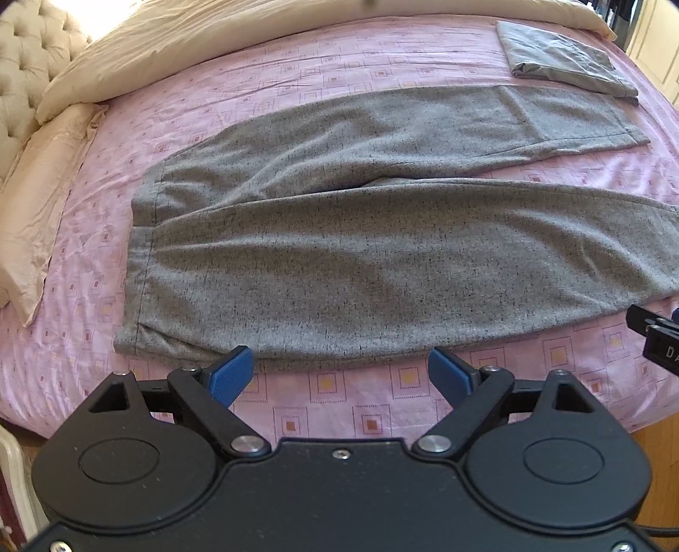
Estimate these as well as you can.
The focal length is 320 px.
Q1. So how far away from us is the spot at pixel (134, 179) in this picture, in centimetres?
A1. Approximately 47.4 cm.

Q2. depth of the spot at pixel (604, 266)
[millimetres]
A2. 284 mm from the camera.

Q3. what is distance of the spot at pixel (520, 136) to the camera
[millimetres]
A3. Roughly 378 mm.

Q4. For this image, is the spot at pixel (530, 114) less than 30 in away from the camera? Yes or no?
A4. yes

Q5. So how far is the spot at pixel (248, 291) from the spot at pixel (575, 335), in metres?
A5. Around 0.365 m.

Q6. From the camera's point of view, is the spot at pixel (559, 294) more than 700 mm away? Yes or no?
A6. no

